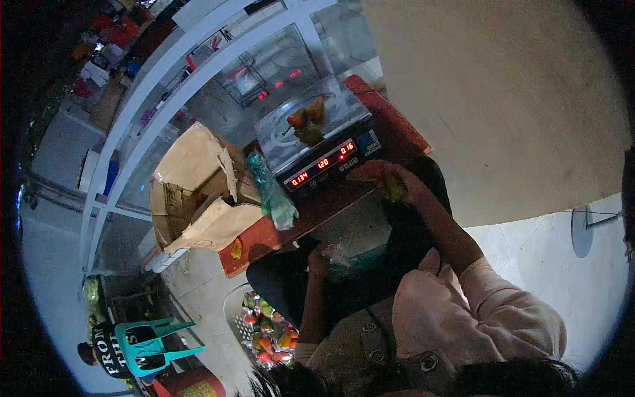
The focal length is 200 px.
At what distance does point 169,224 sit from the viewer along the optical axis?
1.912ft

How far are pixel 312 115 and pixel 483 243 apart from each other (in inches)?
39.98

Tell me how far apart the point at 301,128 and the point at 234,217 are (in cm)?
31.8

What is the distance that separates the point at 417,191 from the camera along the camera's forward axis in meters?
0.437

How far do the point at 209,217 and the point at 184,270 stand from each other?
4.371 ft

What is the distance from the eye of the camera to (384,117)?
2.103 ft

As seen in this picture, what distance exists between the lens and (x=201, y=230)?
0.482 m

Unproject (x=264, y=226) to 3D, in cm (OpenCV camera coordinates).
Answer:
(-20.8, 10.6, 65.3)

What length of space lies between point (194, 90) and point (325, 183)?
1.763 feet

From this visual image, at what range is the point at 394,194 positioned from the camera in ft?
1.493

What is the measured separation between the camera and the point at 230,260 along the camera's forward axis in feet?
2.220

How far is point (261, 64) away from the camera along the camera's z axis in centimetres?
295.8

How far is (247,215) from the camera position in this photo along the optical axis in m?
0.564

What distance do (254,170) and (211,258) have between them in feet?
3.624

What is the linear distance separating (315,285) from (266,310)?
1.306 ft

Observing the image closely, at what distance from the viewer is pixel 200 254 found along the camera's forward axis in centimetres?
130.3

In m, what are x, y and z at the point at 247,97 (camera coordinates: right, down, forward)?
(-1.420, -1.764, 3.192)

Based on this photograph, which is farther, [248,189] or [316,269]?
[248,189]

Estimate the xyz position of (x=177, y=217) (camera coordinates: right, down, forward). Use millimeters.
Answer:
(-581, 87, 633)
